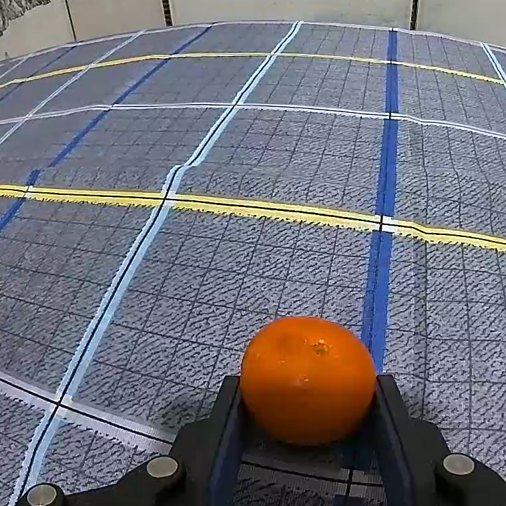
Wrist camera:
Question: Depth to the mandarin at 306,371, please. I need it in millimetres.
Answer: 100 millimeters

Question: will need to grip the mandarin at 306,371, how wide is it
I need it in millimetres.
Answer: 35 millimeters

